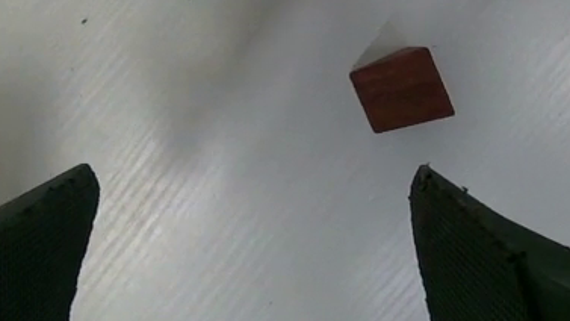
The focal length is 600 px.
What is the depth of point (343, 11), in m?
0.256
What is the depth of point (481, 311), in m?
0.099
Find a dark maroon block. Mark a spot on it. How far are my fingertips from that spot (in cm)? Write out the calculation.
Where the fingertips would meet: pixel (249, 178), depth ≈ 14.9 cm
Dark maroon block: pixel (399, 90), depth ≈ 24.8 cm
Forward = object depth − fingertip depth = 24.8 − 14.9 = 9.9 cm
Right of the fingertips ≈ 5.9 cm
Down from the fingertips ≈ -2.6 cm
Total distance = √(forward² + right² + down²) = √(9.9² + 5.9² + (-2.6)²) = 11.8 cm
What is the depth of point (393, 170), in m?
0.264
